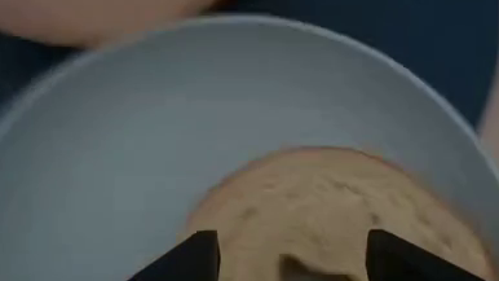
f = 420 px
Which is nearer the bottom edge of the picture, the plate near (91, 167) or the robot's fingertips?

the robot's fingertips

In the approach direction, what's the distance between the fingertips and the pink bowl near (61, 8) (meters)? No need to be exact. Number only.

0.05

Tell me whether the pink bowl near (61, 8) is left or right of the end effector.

left

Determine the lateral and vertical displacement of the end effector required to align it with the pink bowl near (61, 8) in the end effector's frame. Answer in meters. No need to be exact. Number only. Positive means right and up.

-0.08, 0.06

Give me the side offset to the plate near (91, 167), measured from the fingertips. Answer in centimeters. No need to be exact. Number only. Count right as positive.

-7

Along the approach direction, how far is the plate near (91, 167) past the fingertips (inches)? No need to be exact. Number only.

2

